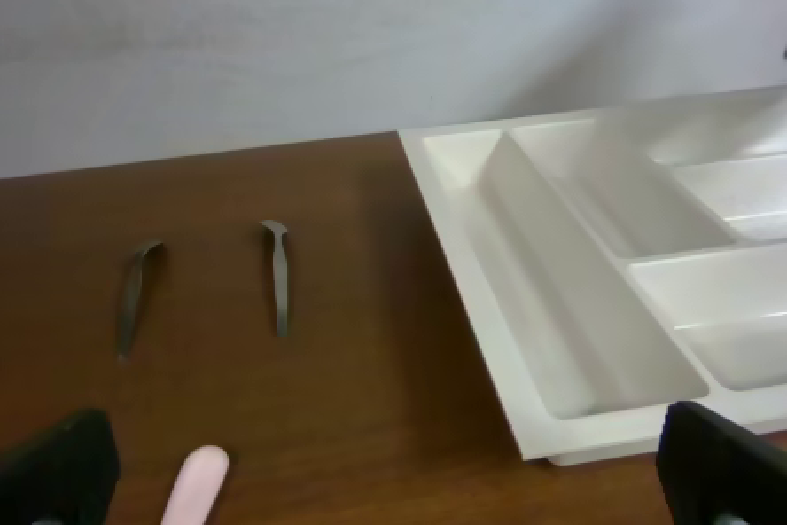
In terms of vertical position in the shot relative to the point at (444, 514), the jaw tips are further up.
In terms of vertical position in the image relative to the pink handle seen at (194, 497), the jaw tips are further up.
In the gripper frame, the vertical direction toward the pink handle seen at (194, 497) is down.
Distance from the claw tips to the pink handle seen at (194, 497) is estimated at 8 in.
